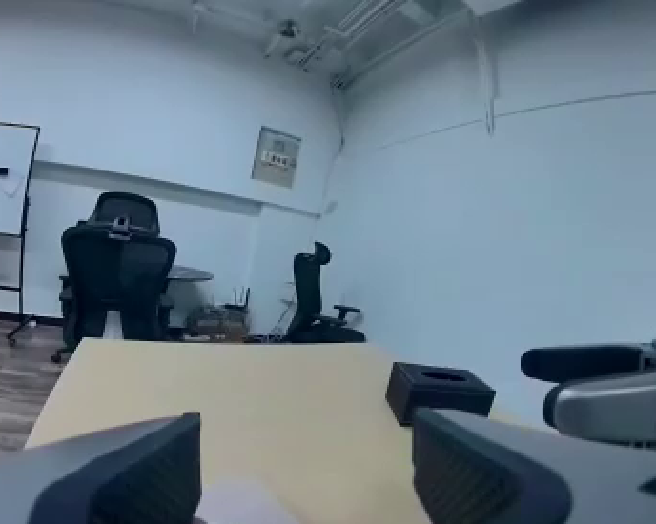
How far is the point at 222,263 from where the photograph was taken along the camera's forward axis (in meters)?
2.694

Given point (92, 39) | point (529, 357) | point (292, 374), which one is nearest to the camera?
point (529, 357)

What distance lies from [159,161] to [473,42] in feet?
8.845

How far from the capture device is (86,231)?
0.969m

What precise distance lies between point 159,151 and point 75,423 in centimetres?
249.5

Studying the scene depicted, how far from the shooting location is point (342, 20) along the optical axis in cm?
219.2

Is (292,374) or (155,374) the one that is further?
(292,374)

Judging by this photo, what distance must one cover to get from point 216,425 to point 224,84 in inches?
113.81

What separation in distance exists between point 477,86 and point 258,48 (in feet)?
6.932

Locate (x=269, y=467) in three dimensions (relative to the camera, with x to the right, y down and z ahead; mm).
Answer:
(-79, 293, 346)

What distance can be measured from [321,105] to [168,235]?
2090mm

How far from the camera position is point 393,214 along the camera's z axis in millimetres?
2283

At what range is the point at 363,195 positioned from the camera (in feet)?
8.624

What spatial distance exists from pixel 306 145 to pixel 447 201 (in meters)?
1.665

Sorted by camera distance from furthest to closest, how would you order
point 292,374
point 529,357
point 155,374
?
point 292,374, point 155,374, point 529,357

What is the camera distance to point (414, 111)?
2188mm

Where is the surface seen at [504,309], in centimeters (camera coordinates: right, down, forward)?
(98.7, 25.9, 146.6)

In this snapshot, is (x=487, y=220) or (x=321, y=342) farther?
(x=321, y=342)

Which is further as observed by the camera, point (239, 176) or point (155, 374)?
point (239, 176)

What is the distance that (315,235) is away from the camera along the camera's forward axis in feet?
10.248

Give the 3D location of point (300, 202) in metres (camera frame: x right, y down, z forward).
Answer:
(-0.286, -0.622, 2.958)

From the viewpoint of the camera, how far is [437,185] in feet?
6.407

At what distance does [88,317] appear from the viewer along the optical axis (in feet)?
3.507
